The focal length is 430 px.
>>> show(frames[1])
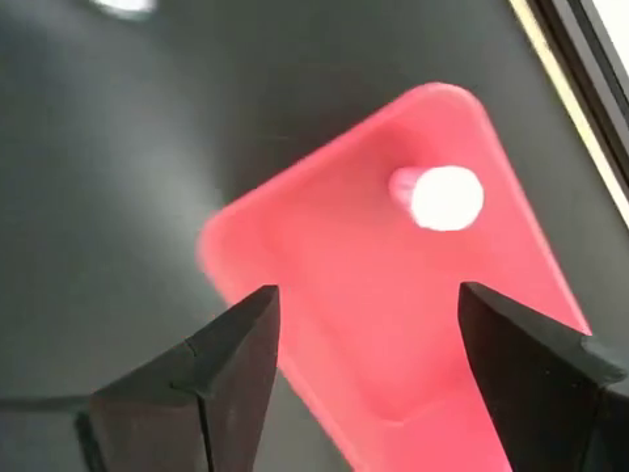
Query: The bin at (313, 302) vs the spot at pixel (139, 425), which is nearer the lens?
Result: The spot at pixel (139, 425).
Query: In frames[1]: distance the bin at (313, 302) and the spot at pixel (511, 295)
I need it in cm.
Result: ~11.1 cm.
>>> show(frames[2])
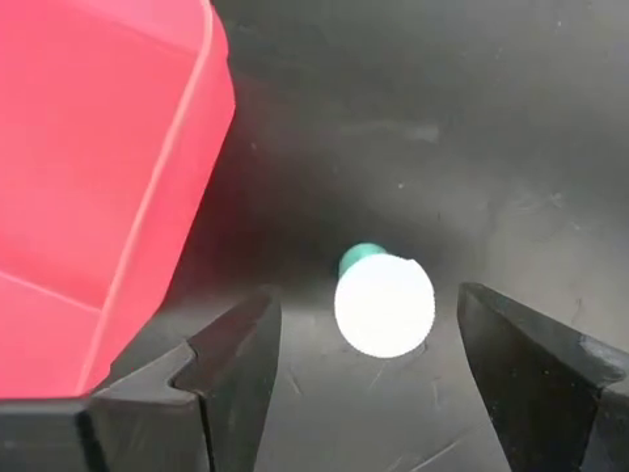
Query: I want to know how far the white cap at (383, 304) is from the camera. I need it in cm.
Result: ~11.4 cm.
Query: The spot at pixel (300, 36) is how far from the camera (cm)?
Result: ~17.2 cm.
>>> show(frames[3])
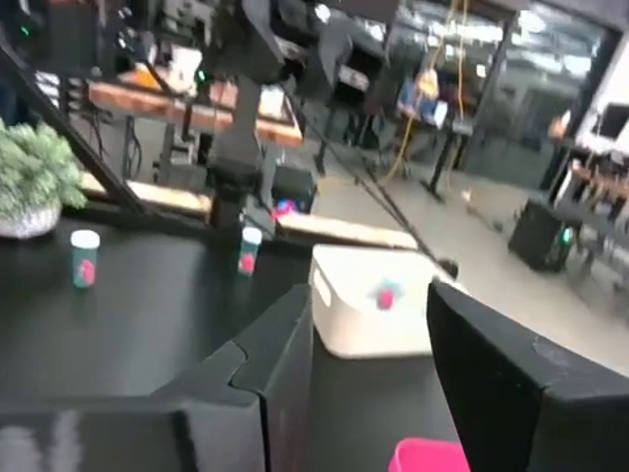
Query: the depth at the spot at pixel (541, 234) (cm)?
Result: ~350.6 cm.
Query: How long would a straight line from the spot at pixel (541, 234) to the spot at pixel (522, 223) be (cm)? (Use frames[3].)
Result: ~22.9 cm.
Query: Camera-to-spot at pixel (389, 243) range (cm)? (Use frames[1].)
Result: ~24.1 cm.
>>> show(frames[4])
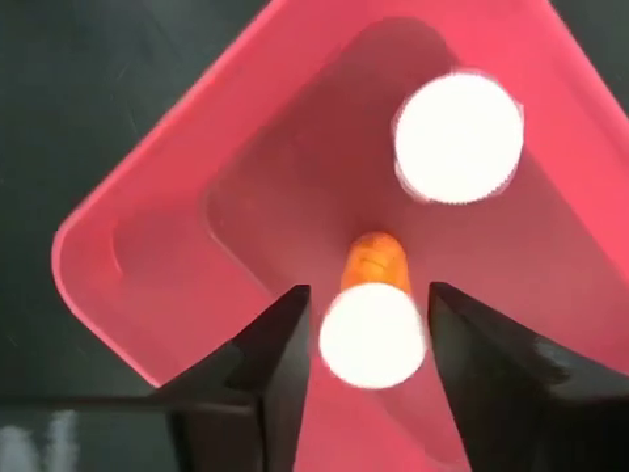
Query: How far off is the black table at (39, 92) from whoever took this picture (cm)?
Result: ~16.9 cm.
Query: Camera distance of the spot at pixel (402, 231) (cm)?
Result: ~15.9 cm.
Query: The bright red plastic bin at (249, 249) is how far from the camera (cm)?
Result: ~17.1 cm.
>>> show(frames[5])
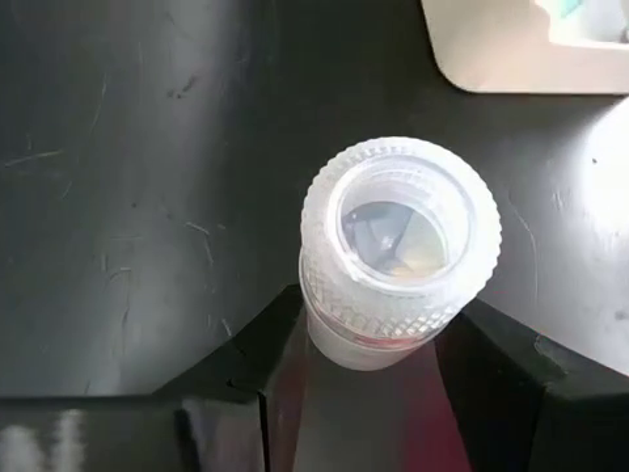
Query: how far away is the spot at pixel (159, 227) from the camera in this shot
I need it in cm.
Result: ~20.8 cm.
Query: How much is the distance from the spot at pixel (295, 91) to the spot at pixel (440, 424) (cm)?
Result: ~19.5 cm.
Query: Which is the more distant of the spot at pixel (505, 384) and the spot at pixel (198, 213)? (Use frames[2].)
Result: The spot at pixel (198, 213).
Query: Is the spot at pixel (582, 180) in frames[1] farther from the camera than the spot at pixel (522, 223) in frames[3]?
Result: No.
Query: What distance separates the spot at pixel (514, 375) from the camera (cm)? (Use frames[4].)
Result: ~6.4 cm.
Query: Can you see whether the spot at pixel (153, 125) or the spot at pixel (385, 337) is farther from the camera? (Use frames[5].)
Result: The spot at pixel (153, 125).
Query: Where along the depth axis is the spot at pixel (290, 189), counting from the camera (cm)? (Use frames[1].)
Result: ~23.1 cm.
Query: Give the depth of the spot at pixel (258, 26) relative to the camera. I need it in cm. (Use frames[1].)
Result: ~21.7 cm.
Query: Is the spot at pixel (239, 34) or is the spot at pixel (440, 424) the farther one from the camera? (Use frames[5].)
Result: The spot at pixel (239, 34).
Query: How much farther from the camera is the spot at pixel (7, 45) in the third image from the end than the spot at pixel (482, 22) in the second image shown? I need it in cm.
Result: 43.8 cm.
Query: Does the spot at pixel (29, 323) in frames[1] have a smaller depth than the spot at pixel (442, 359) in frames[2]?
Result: No.
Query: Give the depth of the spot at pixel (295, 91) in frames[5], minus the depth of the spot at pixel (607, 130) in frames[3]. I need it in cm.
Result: -358.8 cm.
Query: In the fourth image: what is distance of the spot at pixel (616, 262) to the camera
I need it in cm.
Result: ~14.7 cm.
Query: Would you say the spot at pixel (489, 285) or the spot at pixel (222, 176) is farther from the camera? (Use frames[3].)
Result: The spot at pixel (489, 285).
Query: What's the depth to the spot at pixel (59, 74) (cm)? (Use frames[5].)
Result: ~21.8 cm.
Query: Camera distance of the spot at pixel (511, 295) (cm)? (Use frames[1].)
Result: ~23.0 cm.
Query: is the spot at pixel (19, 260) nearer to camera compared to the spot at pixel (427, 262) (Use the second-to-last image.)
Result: No.
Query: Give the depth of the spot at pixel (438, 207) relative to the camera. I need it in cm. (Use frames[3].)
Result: ~461.1 cm.
